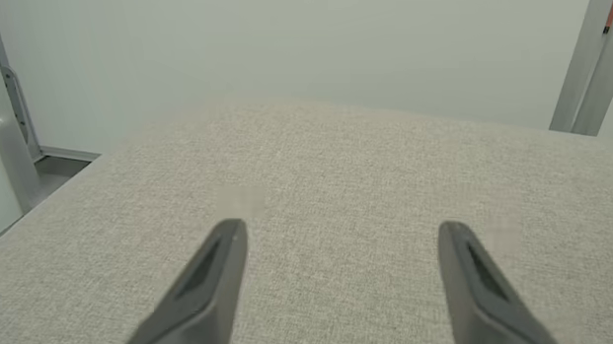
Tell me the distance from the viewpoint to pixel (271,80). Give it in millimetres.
818
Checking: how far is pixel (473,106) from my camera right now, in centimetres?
75.8
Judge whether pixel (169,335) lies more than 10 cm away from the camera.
no
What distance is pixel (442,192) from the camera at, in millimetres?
336
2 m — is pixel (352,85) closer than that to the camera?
yes
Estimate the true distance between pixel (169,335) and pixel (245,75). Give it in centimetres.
77.6
